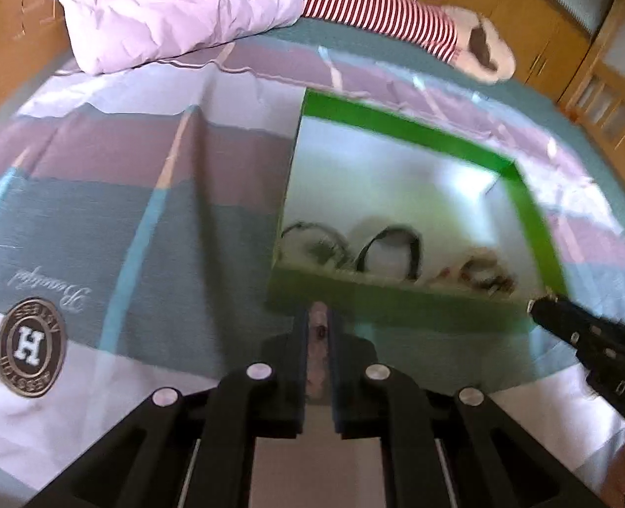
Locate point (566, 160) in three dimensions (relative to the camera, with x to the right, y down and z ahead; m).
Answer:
(0.680, -0.237, 0.570)

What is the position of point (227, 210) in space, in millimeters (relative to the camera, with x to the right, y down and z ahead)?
(-75, -38, 260)

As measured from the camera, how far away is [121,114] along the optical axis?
298mm

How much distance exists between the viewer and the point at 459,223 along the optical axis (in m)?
0.322

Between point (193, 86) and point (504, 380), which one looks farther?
point (193, 86)

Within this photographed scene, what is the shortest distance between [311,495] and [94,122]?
1.437 feet

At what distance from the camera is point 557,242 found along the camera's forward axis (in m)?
0.363

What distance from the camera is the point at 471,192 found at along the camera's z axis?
0.359 meters

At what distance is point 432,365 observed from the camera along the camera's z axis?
223mm

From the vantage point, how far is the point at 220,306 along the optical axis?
0.688ft

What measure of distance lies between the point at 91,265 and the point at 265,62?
42.2 centimetres

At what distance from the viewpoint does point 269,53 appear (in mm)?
465

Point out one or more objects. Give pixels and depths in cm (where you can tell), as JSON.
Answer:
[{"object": "bed", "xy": [69, 199], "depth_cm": 22.2}, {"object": "pink bead bracelet", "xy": [318, 335]}]

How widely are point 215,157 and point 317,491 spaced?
308 millimetres

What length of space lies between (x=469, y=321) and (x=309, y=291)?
140 mm

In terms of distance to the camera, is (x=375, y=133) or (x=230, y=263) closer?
(x=230, y=263)

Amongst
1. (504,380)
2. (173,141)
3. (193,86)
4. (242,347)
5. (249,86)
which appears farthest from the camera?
(249,86)

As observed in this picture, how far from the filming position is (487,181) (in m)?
0.344
